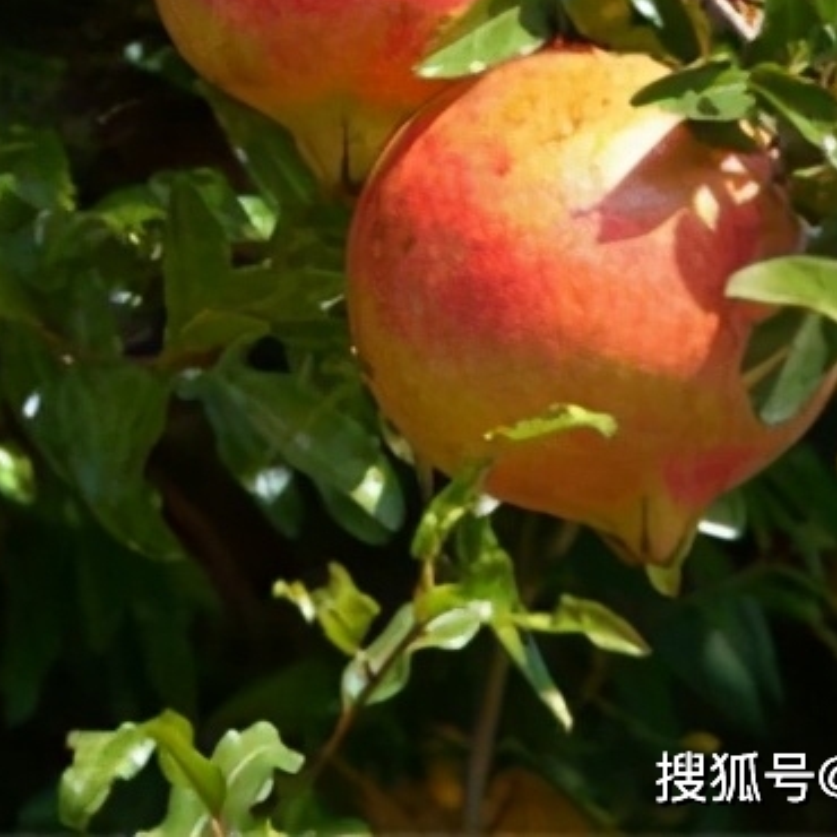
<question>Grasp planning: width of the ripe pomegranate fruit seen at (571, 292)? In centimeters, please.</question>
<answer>8.3</answer>
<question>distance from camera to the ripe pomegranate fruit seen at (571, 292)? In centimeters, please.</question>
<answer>75.9</answer>
